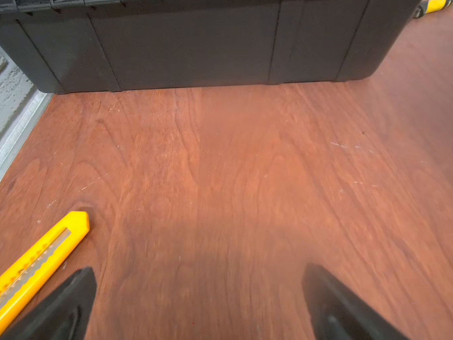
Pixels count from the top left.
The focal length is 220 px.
With the gripper as reference, the yellow utility knife near column 23, row 273 sits to the left.
I need to move sideways to line up with the black toolbox near column 197, row 27, and the move is 3 millimetres to the left.
The TCP, moving up or down in the tool frame to center on the black toolbox near column 197, row 27, needs to go 86 millimetres up.
Measured along the approach axis, the fingertips are short of the black toolbox near column 197, row 27 by 168 millimetres.
